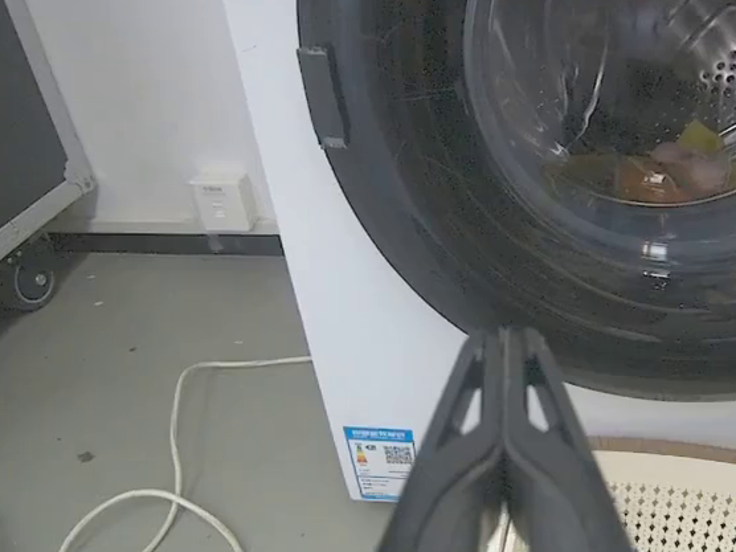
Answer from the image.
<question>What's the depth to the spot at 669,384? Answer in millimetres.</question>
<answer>Somewhere near 456 millimetres.</answer>
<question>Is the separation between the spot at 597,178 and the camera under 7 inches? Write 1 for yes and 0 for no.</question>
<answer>0</answer>
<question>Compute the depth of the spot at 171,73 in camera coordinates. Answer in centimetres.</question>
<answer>It's 111.8 centimetres away.</answer>
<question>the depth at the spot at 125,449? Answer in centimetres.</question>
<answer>Its depth is about 88.9 centimetres.</answer>
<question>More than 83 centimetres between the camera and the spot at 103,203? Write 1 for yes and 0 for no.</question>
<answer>1</answer>
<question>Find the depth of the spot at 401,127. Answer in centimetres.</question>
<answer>Roughly 42.9 centimetres from the viewpoint.</answer>
